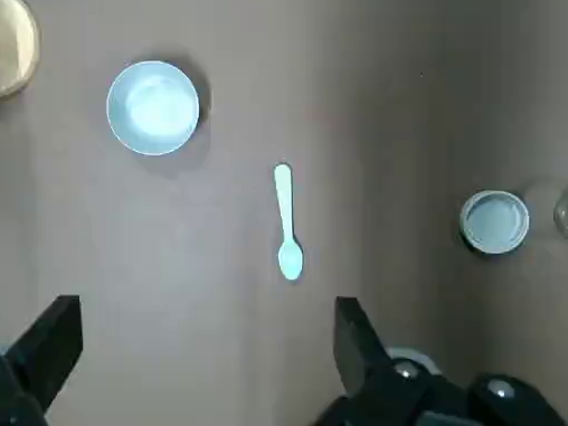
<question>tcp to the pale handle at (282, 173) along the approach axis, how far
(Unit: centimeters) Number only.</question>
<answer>44</answer>
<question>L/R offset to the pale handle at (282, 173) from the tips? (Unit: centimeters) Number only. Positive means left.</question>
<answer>-7</answer>
